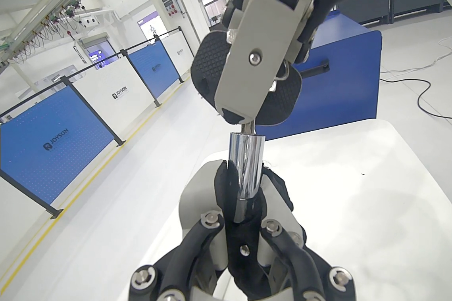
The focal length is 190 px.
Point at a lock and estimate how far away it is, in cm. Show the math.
Location: (246, 166)
Opposite edges: (242, 200), (248, 133)
Span in the image = sqrt((248 - 242)^2 + (200 - 133)^2) = 67 px
Real span ≈ 3.6 cm
Distance = focal length * real span / span in the image = 190 * 3.6 / 67 = 10.2 cm
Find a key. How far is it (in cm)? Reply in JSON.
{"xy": [249, 125], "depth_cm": 10.2}
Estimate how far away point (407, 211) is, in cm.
33.3
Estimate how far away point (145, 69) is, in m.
3.943
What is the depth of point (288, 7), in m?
0.065
